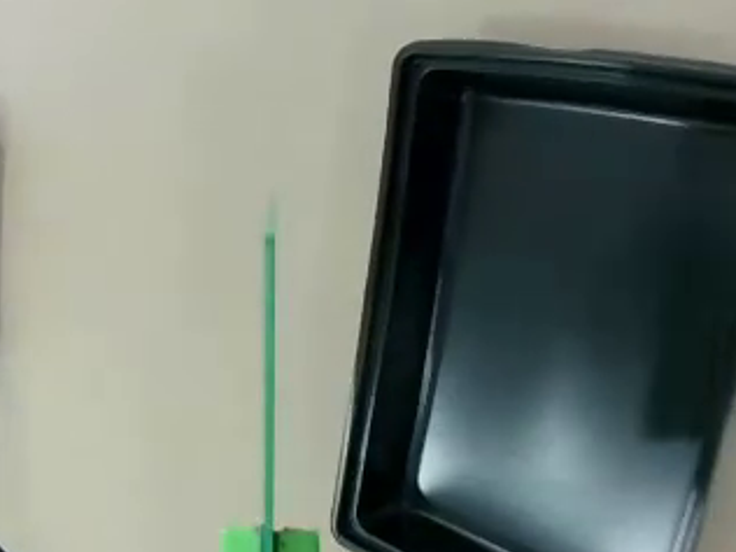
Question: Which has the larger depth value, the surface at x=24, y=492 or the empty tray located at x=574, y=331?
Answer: the surface at x=24, y=492

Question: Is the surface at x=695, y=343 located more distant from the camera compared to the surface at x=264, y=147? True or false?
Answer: false

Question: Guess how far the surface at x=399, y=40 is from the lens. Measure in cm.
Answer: 32.9 centimetres

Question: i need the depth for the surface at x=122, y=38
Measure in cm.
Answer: 46.0 centimetres

